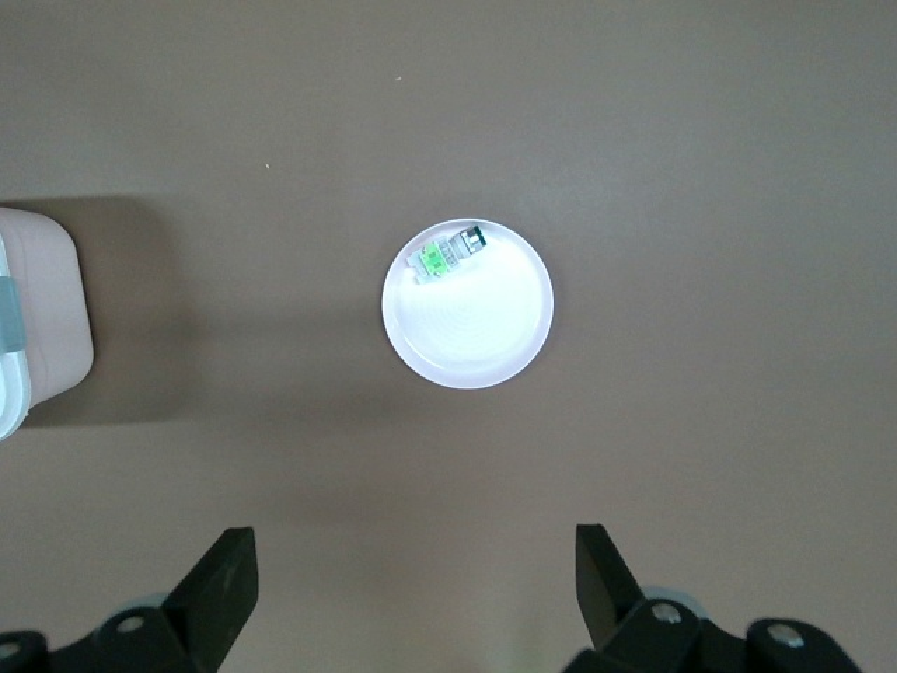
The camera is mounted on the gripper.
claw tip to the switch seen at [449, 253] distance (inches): 16.9
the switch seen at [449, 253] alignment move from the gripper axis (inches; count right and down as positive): (0.5, -4.0)
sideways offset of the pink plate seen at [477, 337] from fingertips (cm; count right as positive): 4.4
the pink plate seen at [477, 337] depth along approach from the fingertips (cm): 44.7
